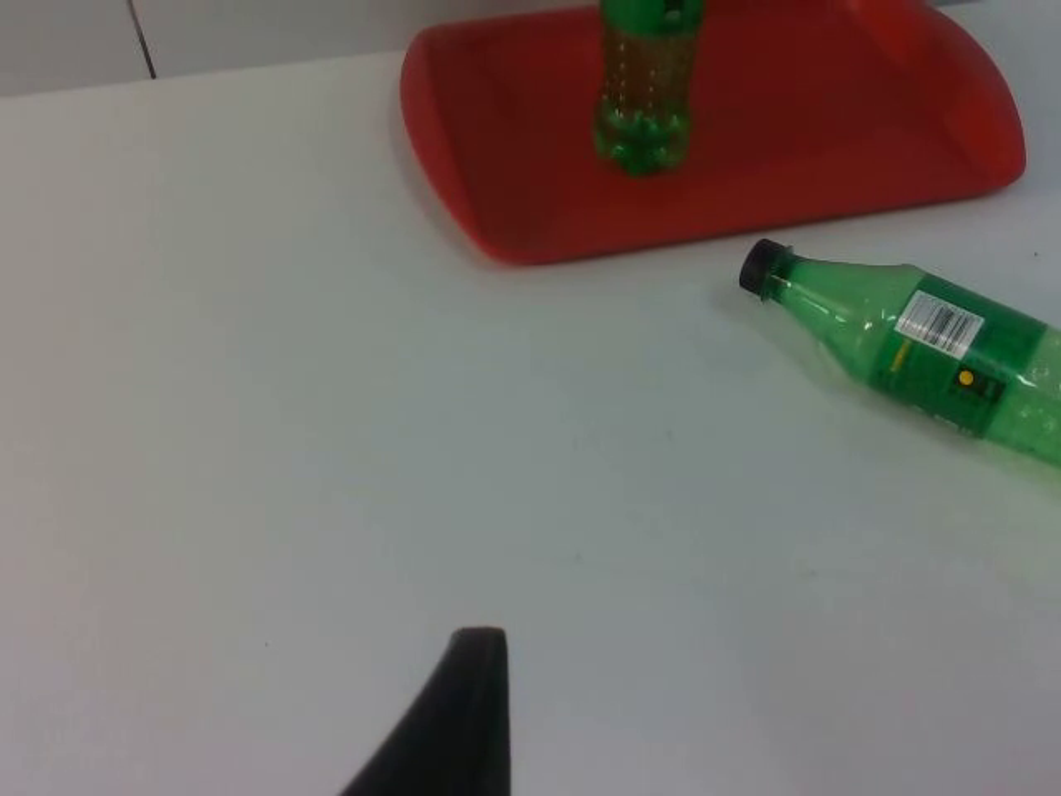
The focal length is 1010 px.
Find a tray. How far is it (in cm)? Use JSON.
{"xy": [498, 184], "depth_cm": 63.1}
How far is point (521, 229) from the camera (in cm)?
60.1
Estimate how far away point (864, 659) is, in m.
0.432
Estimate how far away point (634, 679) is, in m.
0.425
